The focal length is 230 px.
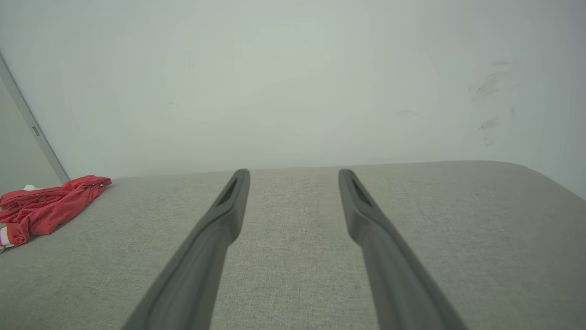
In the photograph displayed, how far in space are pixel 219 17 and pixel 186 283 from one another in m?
0.649

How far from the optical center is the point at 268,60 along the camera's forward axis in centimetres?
57.1

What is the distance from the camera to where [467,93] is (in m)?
0.523

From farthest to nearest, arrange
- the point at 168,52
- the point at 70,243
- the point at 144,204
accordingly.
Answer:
the point at 168,52, the point at 144,204, the point at 70,243

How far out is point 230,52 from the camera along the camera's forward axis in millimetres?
580

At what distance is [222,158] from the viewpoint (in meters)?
0.712

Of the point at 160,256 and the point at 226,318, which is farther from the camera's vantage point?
the point at 160,256

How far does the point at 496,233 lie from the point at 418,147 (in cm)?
37.3

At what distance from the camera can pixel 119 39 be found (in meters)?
0.615

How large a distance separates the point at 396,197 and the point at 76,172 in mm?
1158

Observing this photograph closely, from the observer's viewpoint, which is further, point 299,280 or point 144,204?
point 144,204

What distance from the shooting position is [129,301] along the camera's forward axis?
238 mm

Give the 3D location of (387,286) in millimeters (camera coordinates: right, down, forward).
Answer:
(27, 34, 62)

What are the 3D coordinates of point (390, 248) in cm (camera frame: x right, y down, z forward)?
(3.0, 2.6, 6.7)

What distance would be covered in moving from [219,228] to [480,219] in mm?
339

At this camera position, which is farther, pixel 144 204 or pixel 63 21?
pixel 63 21

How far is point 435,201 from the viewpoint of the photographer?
323mm

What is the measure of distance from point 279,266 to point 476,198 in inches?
11.70

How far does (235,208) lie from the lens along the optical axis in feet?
0.281

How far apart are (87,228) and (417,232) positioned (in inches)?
20.63

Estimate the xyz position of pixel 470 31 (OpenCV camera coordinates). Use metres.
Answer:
(0.394, -0.289, 0.473)

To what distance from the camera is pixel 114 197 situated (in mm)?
477

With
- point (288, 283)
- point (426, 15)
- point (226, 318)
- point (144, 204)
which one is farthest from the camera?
point (426, 15)
